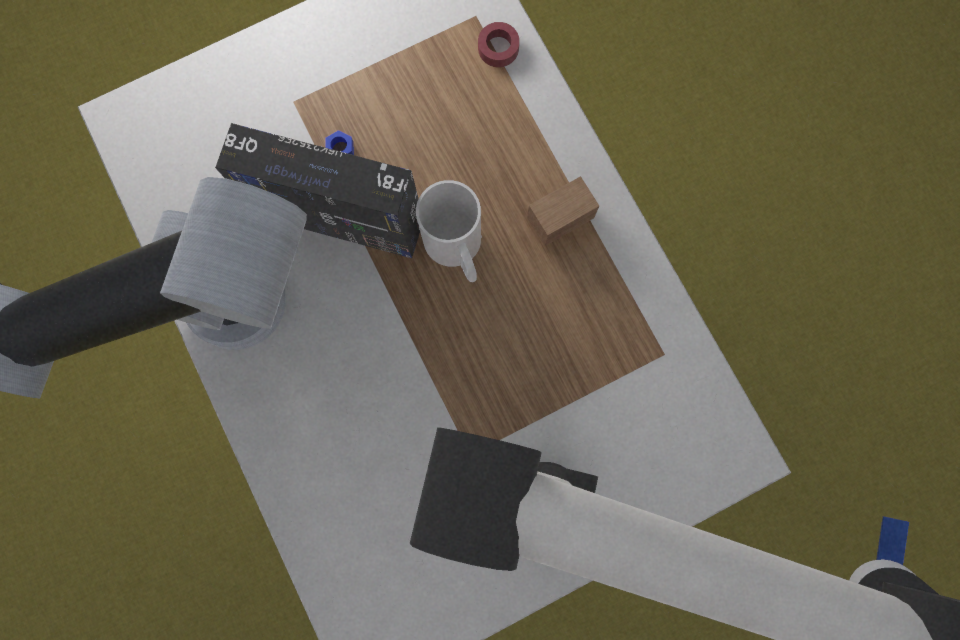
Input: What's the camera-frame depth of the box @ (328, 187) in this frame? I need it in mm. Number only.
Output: 825
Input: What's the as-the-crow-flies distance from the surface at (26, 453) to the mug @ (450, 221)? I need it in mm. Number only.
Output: 1224
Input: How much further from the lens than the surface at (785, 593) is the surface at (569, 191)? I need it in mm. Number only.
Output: 490
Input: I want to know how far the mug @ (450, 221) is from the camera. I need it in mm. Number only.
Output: 989
